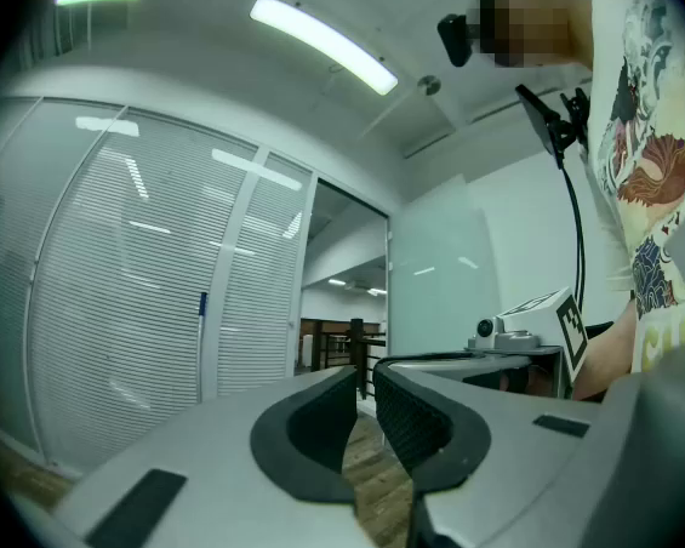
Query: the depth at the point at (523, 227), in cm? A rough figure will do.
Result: 99 cm
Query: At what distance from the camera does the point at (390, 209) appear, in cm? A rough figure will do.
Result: 204 cm
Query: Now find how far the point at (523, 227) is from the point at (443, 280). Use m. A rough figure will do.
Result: 0.78 m
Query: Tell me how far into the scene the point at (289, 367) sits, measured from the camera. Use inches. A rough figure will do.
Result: 44 in
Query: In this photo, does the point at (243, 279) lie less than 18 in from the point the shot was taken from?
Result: no
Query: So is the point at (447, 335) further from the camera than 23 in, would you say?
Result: yes
